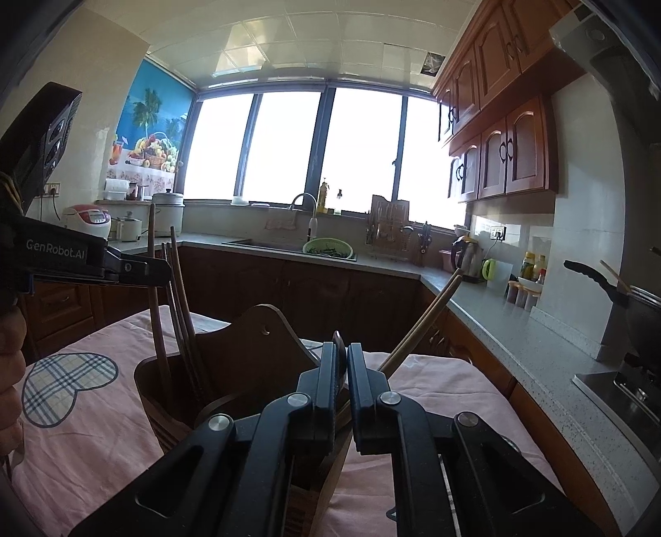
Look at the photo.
Check whether the surface at (418, 103) lies at a greater depth than the surface at (429, 382). (Y/N)
=> Y
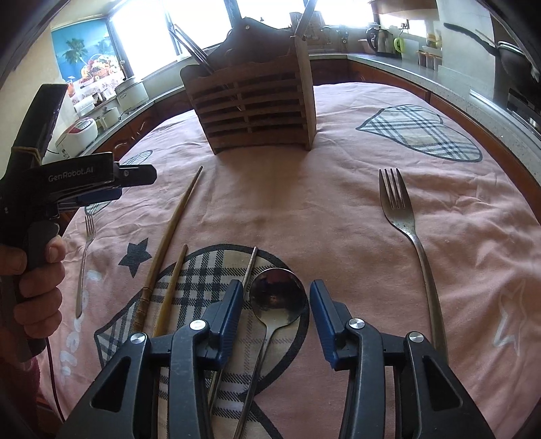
Check whether the surface at (184, 124) lies at a greater depth than the surface at (432, 155). (Y/N)
=> Y
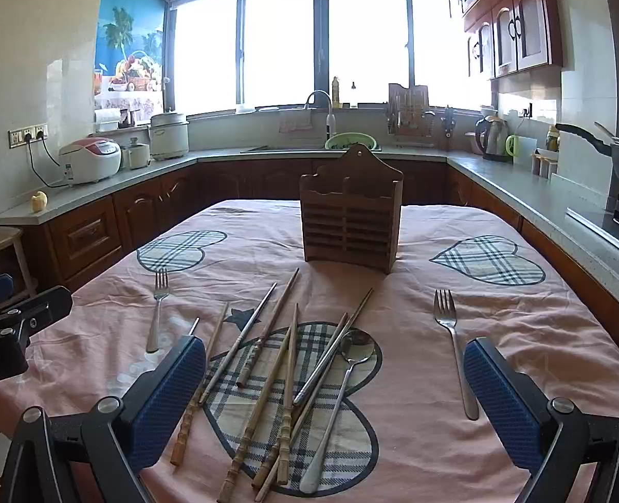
Check whether the surface at (301, 103) lies at a greater depth than the surface at (405, 199). (Y/N)
=> Y
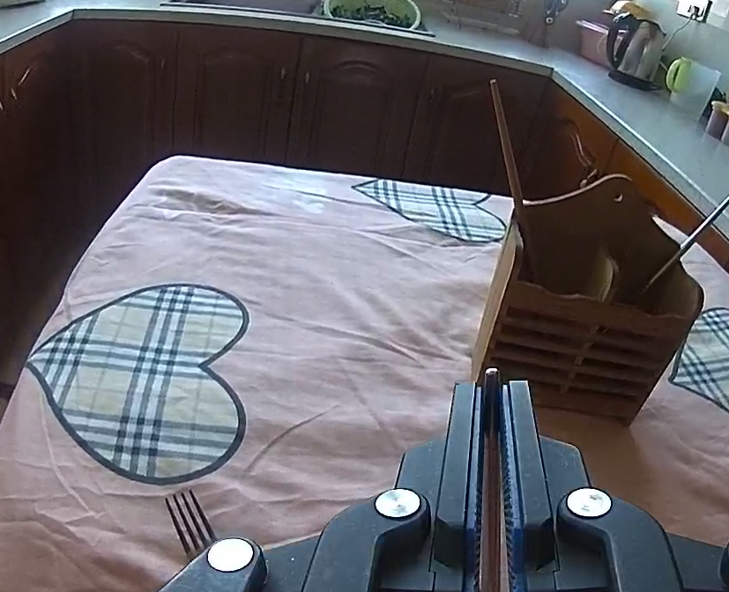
Check whether the surface at (619, 135) lies at a greater depth than the surface at (63, 343). (Y/N)
=> Y
